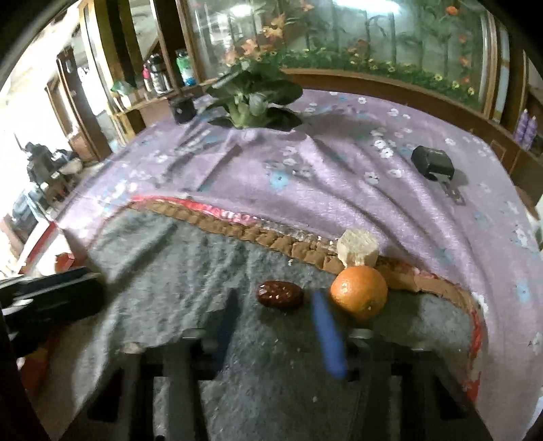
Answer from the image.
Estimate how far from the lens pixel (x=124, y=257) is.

16.7 cm

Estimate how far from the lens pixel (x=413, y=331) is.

10.1 cm

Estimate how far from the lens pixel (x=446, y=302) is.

9.9 cm

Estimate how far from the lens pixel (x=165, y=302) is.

13.8 cm

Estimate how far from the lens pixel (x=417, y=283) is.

11.2 cm

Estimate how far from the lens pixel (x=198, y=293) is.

13.9 cm

